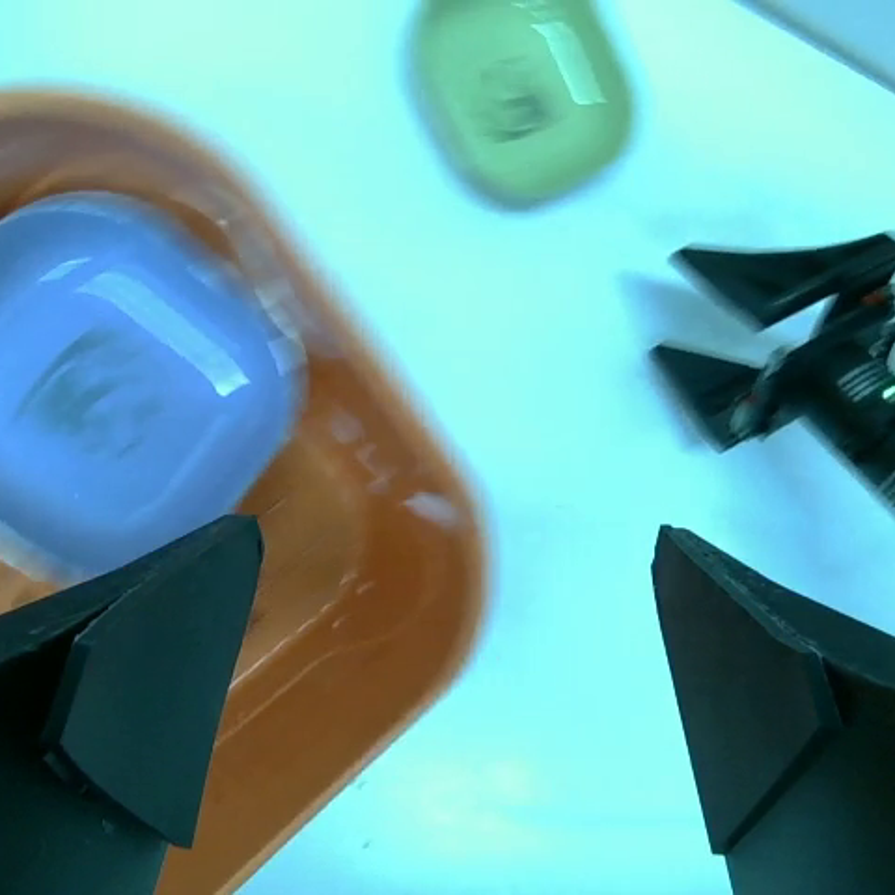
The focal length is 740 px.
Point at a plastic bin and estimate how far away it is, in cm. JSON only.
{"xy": [366, 610], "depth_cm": 39.1}
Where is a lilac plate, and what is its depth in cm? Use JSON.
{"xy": [90, 381], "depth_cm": 32.9}
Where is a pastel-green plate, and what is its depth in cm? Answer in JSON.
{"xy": [524, 92], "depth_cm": 49.4}
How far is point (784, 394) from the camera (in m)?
0.43
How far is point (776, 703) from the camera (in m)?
0.09
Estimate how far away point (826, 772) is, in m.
0.07
